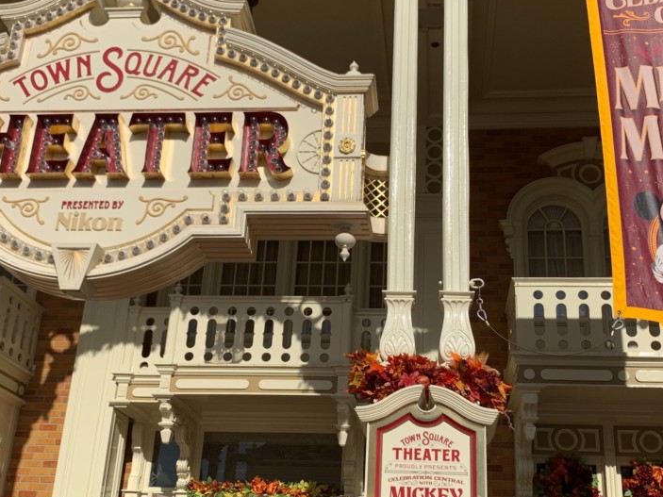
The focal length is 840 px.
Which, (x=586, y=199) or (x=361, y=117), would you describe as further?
(x=586, y=199)

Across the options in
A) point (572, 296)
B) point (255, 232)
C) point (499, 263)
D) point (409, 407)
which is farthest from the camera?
point (499, 263)

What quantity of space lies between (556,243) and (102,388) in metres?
5.77

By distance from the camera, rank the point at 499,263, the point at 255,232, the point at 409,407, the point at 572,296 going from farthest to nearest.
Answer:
1. the point at 499,263
2. the point at 572,296
3. the point at 255,232
4. the point at 409,407

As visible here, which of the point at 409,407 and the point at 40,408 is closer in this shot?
the point at 409,407

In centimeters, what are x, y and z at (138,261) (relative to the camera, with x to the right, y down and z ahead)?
(-133, 9, 587)

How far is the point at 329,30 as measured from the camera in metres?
10.9

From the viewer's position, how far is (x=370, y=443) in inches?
198

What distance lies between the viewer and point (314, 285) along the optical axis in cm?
1080

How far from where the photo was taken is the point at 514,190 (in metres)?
10.8

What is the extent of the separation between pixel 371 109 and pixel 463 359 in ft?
7.26

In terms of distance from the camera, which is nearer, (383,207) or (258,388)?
(383,207)

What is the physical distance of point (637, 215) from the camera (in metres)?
5.62

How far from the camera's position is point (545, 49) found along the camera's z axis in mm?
10623

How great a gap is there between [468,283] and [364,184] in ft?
3.73

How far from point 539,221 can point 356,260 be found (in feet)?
7.82

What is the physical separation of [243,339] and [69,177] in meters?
3.38

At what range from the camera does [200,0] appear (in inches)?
262

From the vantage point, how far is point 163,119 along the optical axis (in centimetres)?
642

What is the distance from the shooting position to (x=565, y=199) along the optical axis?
10725mm

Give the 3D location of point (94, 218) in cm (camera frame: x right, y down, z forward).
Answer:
(-169, -21, 611)

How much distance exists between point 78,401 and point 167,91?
4534 millimetres

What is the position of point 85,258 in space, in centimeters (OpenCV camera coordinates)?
(-170, 8, 590)
